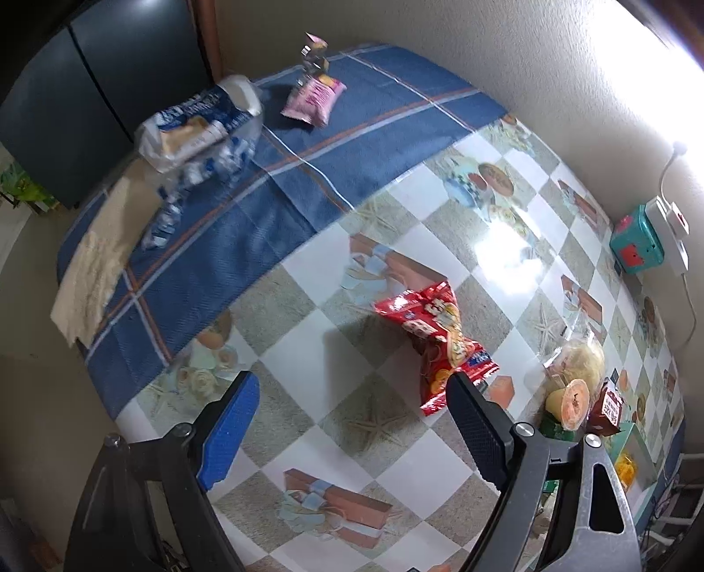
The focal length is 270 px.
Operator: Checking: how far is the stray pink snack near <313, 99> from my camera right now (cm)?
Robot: Around 23.6 cm
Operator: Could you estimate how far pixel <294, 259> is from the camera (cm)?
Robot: Around 22.0 cm
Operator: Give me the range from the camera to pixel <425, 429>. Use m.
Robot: Around 0.194 m
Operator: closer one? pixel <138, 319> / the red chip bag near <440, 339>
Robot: The red chip bag near <440, 339>
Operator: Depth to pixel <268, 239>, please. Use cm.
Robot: Around 22.3 cm
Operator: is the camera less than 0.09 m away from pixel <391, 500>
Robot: No
